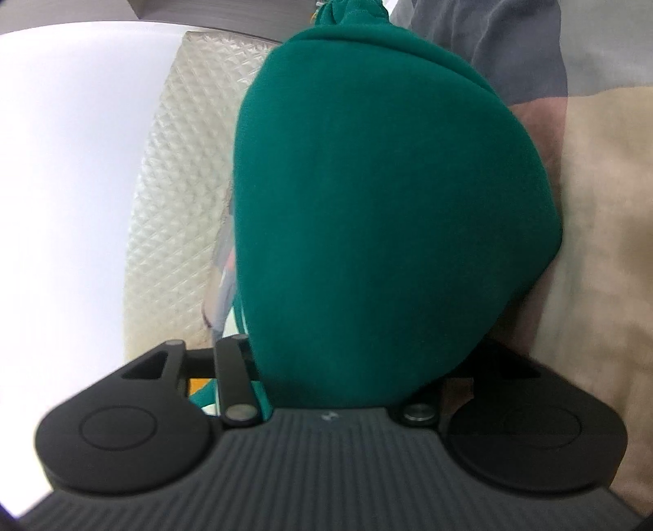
hey which is further back, the point at (x=209, y=65) or the point at (x=106, y=338)
Reply in plain English.
The point at (x=106, y=338), I'd say.

How far are the point at (x=170, y=64) and the point at (x=106, y=338) from each other (inches)? Round it. Reply in plain English.
About 48 inches apart.

Distance of the point at (x=170, y=64) from the lens (inches)? Round it. Reply in plain English.
I'd estimate 36 inches.

In this picture, how far from the camera is the point at (x=147, y=304) (inches)? Round it. Reply in plain English.
40 inches from the camera.

does the point at (x=100, y=137) sit further than 25 inches away from the lens
yes

what depth is the point at (x=129, y=318) at
I need it in inches. Round it. Reply in plain English.
About 40 inches from the camera.

